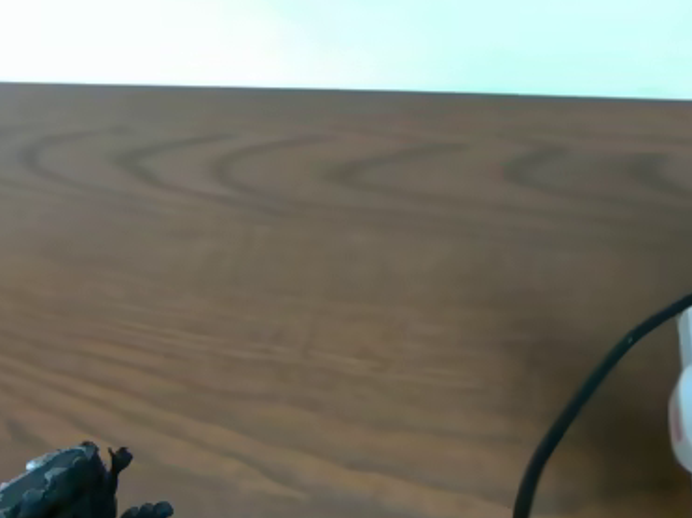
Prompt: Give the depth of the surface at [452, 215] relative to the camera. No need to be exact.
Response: About 442 mm

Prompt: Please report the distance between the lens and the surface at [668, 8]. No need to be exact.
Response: About 414 mm

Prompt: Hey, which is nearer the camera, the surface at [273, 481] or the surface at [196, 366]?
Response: The surface at [273, 481]

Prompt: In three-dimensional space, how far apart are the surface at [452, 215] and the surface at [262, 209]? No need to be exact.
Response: About 149 mm

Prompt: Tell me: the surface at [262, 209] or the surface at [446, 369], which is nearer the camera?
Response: The surface at [446, 369]

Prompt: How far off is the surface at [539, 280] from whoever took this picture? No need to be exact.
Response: About 394 mm

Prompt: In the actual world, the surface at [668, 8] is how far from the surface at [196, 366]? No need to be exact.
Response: About 412 mm

